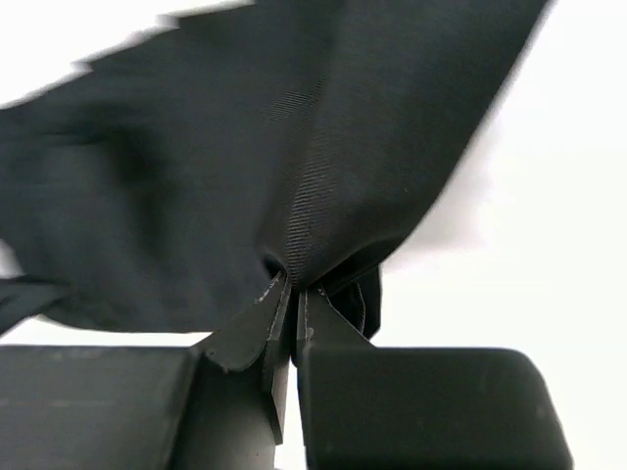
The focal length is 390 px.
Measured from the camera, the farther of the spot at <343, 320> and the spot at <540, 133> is the spot at <540, 133>.
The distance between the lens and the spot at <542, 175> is 20.5 centimetres.
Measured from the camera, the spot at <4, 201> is 34.0 centimetres away.
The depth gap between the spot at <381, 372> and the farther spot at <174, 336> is 31.4 centimetres.
